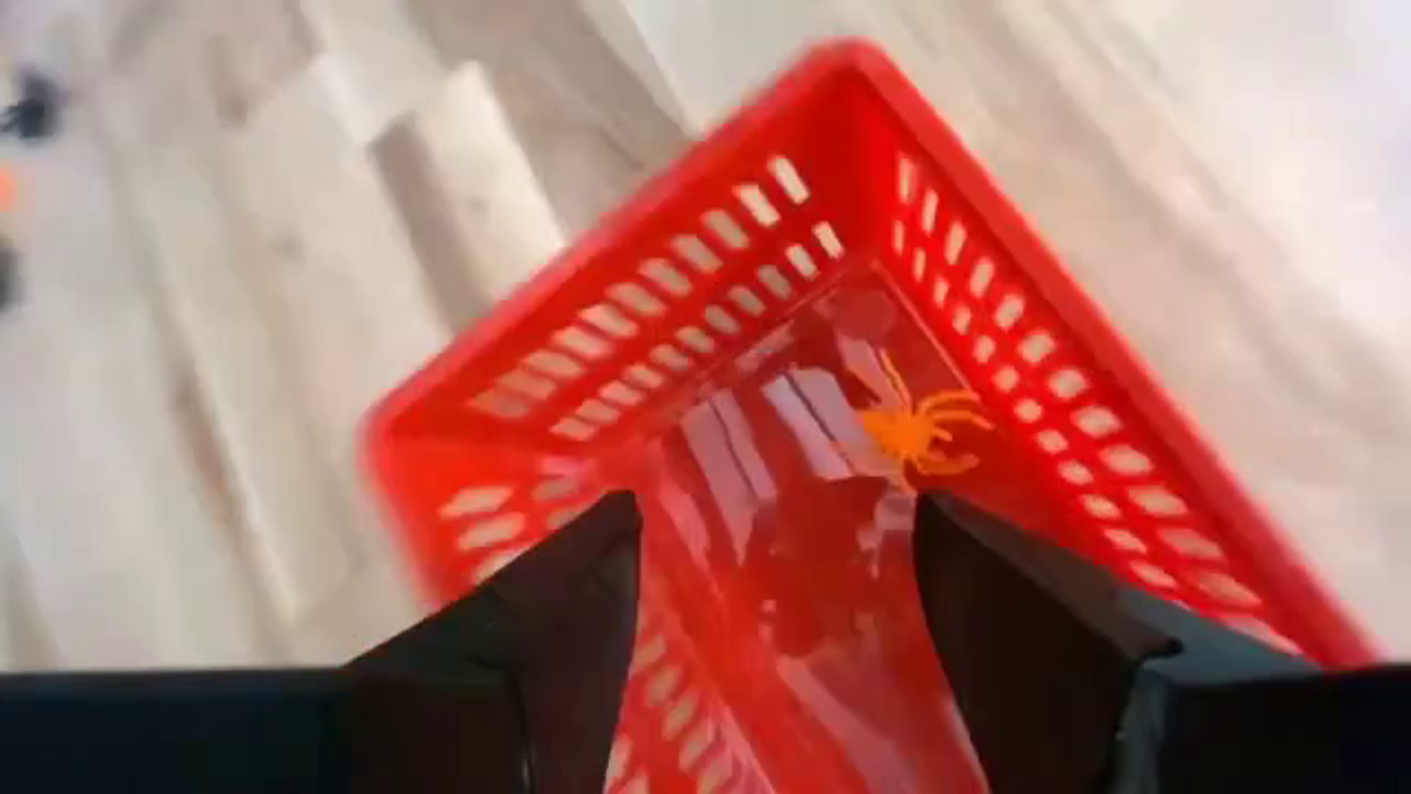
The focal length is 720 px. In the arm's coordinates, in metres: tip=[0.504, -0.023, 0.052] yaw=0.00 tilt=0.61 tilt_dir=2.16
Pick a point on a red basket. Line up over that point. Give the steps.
Red basket: at (816, 342)
Going straight down, the gripper lands at: (849, 512)
Error right in the image ≈ -0.006 m
Error up in the image ≈ 0.037 m
Image right, in the arm's axes = (cos(yaw), sin(yaw)) = (cos(0.00), sin(0.00)) = (1.000, 0.000)
Image up, in the arm's axes = (-sin(yaw), cos(yaw)) = (0.000, 1.000)
Move = error right × image right + error up × image up = -0.006 × (1.000, 0.000) + 0.037 × (0.000, 1.000) = (-0.006, 0.037) m
New position = tip + move = (0.504, -0.023) + (-0.006, 0.037) = (0.498, 0.014) m
Length of the move = √((-0.006)² + 0.037²) = 0.037 m
Lined up already (within 0.02 m)? 0.037 ≥ 0.02, so no
